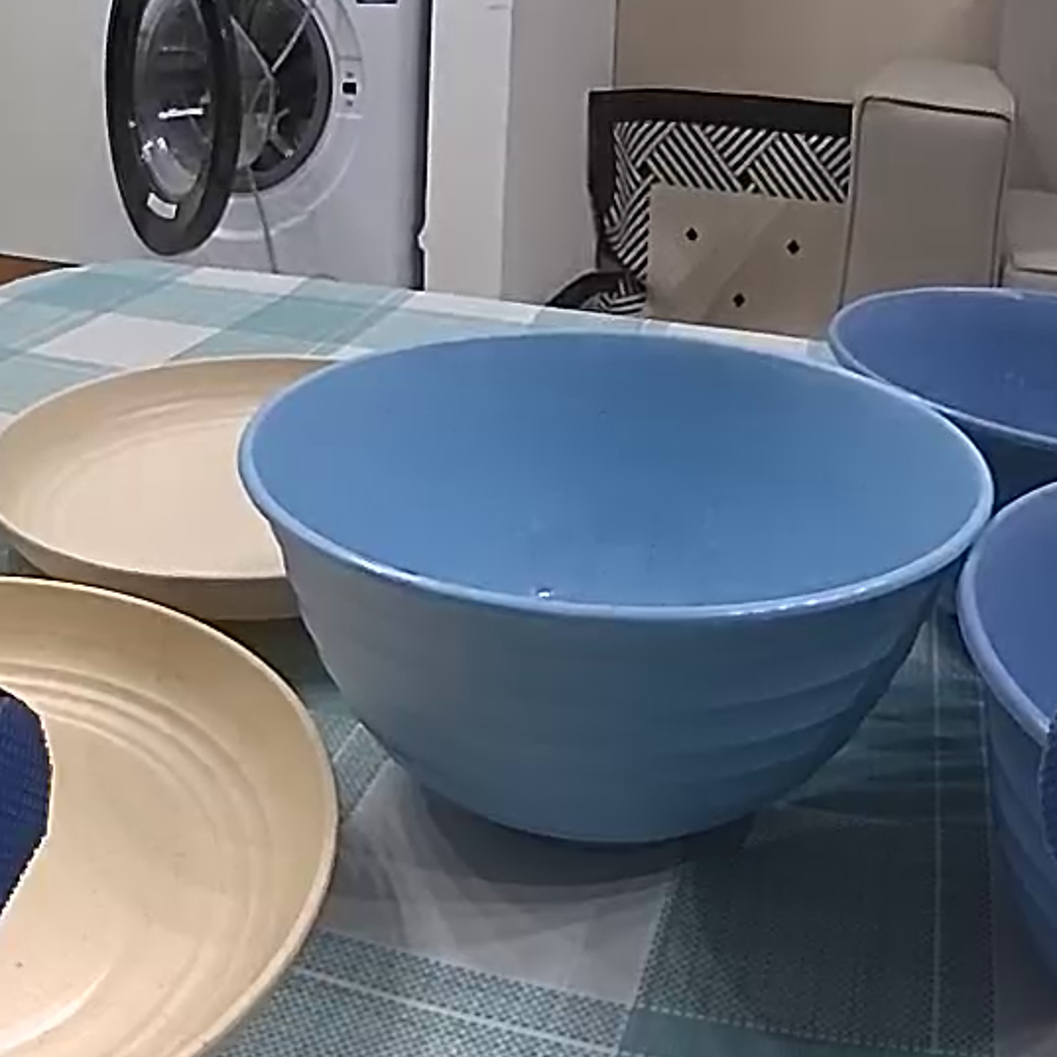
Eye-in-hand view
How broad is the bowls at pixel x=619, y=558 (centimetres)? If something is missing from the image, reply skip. 12 centimetres
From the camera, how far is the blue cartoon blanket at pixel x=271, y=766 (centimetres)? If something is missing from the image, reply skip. skip
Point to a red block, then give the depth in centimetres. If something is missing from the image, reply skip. skip
